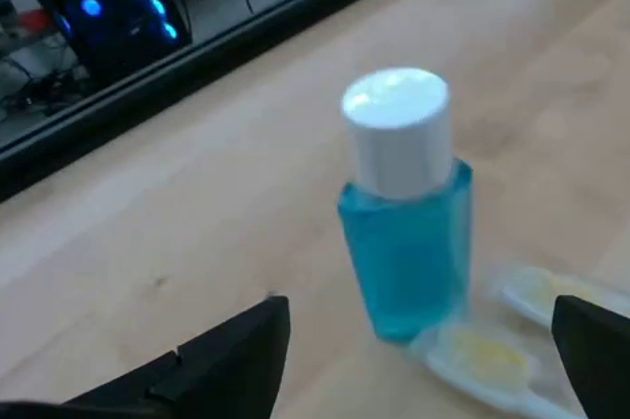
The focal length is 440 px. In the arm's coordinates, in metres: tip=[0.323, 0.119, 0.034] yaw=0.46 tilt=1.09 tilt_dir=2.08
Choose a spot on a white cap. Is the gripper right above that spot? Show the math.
White cap: pixel (395, 101)
Spot straight below the gripper: (423, 380)
Offset right in the image ~ -0.003 m
Offset up in the image ~ 0.019 m
Image right, in the arm's axes = (cos(yaw), sin(yaw)) = (cos(0.46), sin(0.46)) = (0.896, 0.444)
Image up, in the arm's axes = (-sin(yaw), cos(yaw)) = (-0.444, 0.896)
Move = offset right * image right + offset up * image up = -0.003 * (0.896, 0.444) + 0.019 * (-0.444, 0.896) = (-0.011, 0.016) m
Goal = tip + move = (0.323, 0.119) + (-0.011, 0.016) = (0.312, 0.135) m
Distance to move = sqrt((-0.011)**2 + 0.016**2) = 0.019 m
Lined up (within 0.02 m)? 0.019 < 0.02, so yes
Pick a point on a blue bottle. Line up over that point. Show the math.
Blue bottle: pixel (405, 204)
Spot straight below the gripper: (423, 380)
Offset right in the image ~ -0.002 m
Offset up in the image ~ 0.010 m
Image right, in the arm's axes = (cos(yaw), sin(yaw)) = (cos(0.46), sin(0.46)) = (0.896, 0.444)
Image up, in the arm's axes = (-sin(yaw), cos(yaw)) = (-0.444, 0.896)
Move = offset right * image right + offset up * image up = -0.002 * (0.896, 0.444) + 0.010 * (-0.444, 0.896) = (-0.006, 0.008) m
Goal = tip + move = (0.323, 0.119) + (-0.006, 0.008) = (0.317, 0.127) m
Distance to move = sqrt((-0.006)**2 + 0.008**2) = 0.010 m
Lined up to begin with (within 0.02 m)? 0.010 < 0.02, so yes
